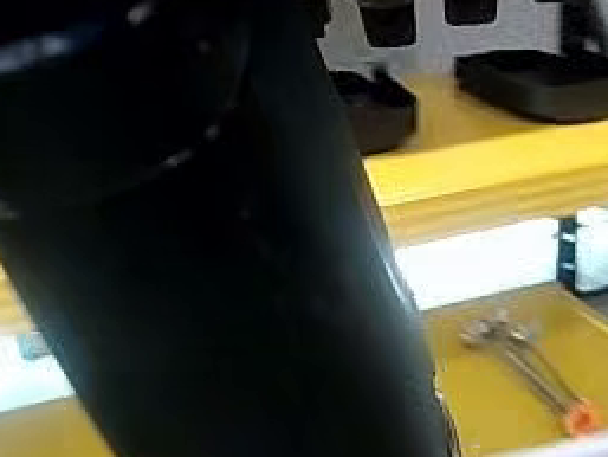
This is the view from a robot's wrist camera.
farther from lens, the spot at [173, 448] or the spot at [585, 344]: The spot at [585, 344]
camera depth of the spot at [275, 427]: 66 mm
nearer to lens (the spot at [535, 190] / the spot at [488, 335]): The spot at [535, 190]
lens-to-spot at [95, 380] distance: 65 mm
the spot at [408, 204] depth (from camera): 474 mm
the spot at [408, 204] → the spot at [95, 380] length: 420 mm
